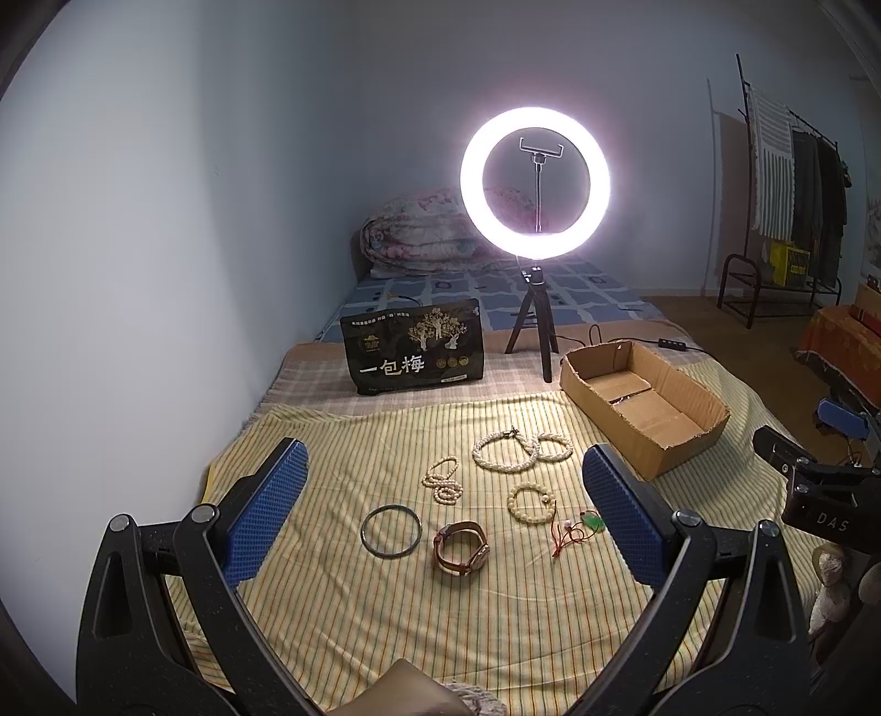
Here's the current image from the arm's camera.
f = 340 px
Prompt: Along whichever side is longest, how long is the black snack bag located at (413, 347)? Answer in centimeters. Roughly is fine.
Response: 24

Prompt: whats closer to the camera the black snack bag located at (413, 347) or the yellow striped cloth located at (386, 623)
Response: yellow striped cloth

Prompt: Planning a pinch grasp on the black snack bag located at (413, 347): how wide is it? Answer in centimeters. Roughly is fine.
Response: 14

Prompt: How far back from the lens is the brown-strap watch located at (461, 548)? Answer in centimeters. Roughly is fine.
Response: 32

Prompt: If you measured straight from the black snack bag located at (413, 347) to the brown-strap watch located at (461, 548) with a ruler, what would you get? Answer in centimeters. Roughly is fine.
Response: 34

